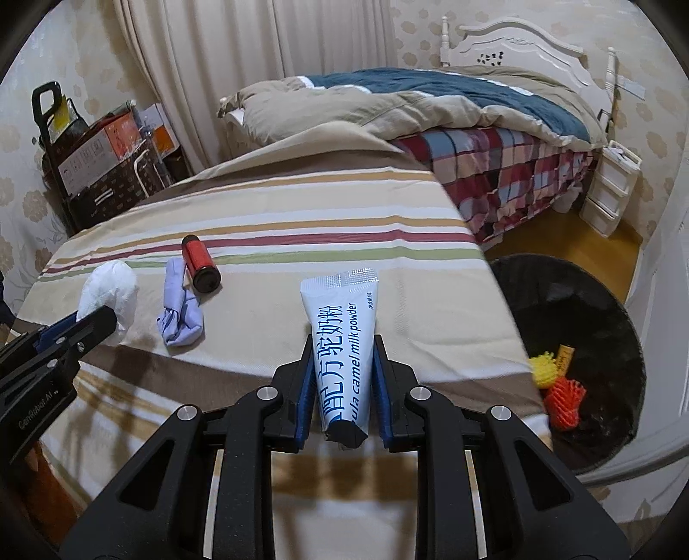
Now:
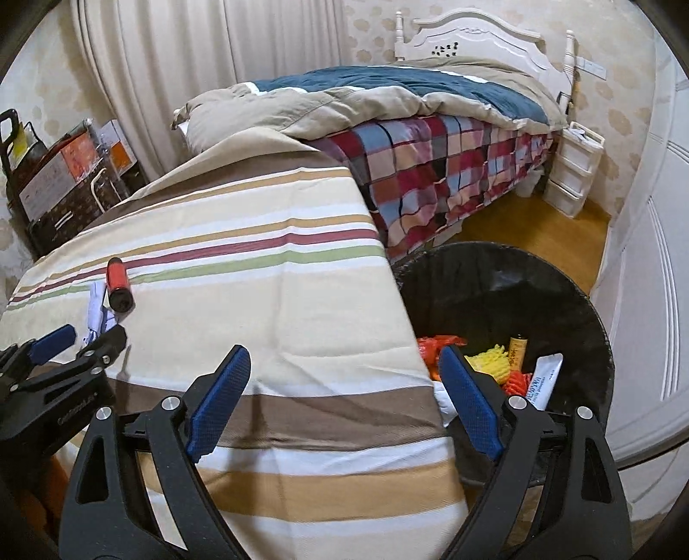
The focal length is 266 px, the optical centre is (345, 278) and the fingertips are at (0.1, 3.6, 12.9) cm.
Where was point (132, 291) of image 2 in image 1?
[219, 271]
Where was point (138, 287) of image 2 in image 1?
[224, 268]
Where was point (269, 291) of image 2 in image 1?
[389, 283]
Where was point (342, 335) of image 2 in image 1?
[463, 327]
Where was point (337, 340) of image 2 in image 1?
[459, 331]
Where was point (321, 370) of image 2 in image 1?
[450, 357]
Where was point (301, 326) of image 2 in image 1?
[426, 317]
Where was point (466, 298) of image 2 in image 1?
[525, 306]
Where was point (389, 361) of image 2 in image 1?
[503, 351]
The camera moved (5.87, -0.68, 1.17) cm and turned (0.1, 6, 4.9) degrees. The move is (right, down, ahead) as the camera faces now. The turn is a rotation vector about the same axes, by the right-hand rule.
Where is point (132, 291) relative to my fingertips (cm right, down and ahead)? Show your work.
Match in image 1: (219, 271)
Lens distortion: too large to triangulate
Depth by eye ≈ 17.8 cm
Right of the camera ≈ -18.7 cm
Down from the camera ≈ 1.1 cm
From the fingertips = (right, down, depth) - fingertips = (-18.7, 1.1, 17.8) - (0.1, 3.6, 12.9) = (-18.8, -2.5, 4.9) cm
Would closing now pinch that exact spot? no
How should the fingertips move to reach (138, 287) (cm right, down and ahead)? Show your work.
Match in image 1: (224, 268)
Lens distortion: too large to triangulate
Depth by eye ≈ 18.0 cm
Right of the camera ≈ -18.0 cm
Down from the camera ≈ 0.8 cm
From the fingertips = (right, down, depth) - fingertips = (-18.0, 0.8, 18.0) - (0.1, 3.6, 12.9) = (-18.1, -2.8, 5.1) cm
Would closing now pinch that exact spot? no
